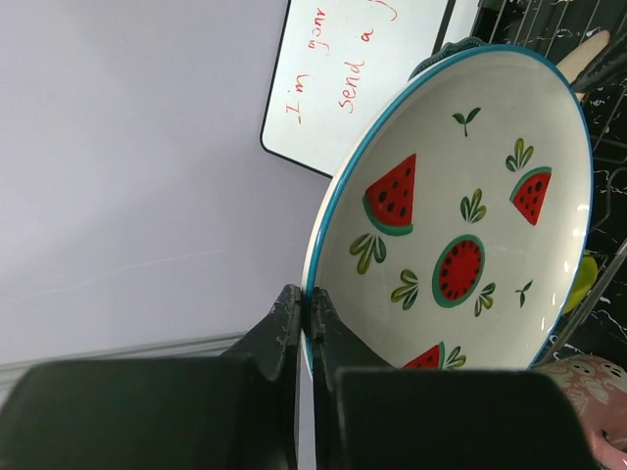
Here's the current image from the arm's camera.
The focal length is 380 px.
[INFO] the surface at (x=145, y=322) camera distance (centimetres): 75.8
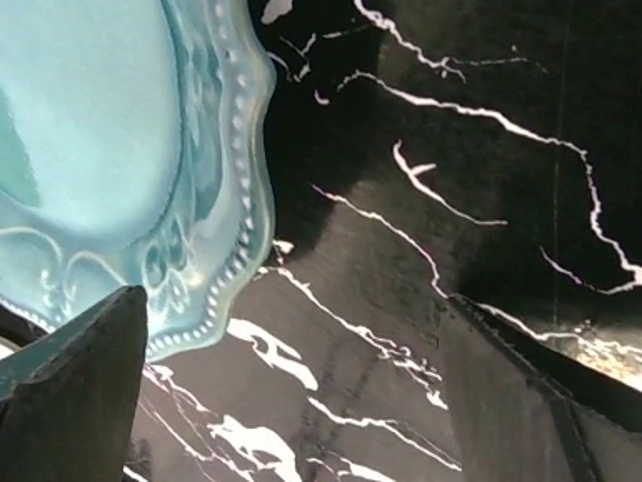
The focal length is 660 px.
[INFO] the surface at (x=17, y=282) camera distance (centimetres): 22.1
